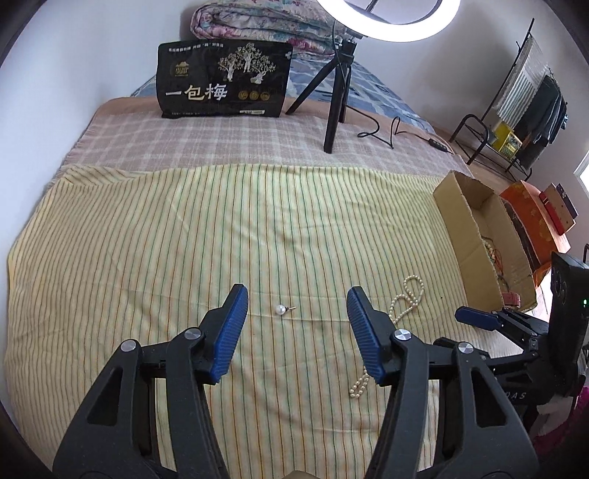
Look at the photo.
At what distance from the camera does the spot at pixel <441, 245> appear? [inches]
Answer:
11.3 inches
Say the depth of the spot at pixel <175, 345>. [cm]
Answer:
6.4 centimetres
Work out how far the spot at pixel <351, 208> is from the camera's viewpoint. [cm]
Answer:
28.4 centimetres
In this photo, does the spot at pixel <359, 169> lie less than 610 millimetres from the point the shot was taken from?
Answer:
Yes
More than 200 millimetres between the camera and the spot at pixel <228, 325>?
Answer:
No
